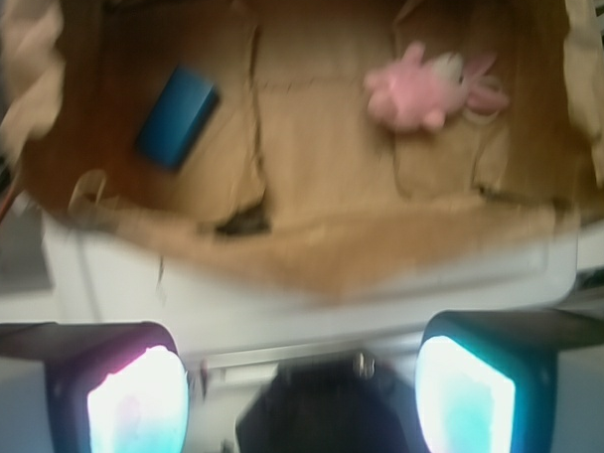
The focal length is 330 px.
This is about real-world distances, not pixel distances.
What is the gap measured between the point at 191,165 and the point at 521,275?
25.9 cm

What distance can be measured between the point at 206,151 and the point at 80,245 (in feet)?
0.41

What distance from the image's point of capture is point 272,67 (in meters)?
0.24

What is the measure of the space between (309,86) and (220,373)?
0.738ft

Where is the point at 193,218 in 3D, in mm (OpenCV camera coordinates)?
(-80, -6, 239)

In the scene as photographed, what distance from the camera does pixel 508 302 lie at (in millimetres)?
243

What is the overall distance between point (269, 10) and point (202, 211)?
0.15m

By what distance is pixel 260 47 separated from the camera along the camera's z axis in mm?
235

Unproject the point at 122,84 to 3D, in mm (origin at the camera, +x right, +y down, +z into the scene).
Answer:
(-122, -97, 213)

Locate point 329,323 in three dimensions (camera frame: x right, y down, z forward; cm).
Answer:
(2.1, 7.2, 24.5)

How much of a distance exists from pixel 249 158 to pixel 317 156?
49 mm

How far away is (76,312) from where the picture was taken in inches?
9.67

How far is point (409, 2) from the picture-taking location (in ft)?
0.76

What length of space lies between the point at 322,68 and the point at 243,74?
5.7 centimetres

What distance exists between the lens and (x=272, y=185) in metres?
0.24

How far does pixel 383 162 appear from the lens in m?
0.24

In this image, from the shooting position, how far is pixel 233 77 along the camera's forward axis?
0.23m

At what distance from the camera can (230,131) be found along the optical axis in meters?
0.24
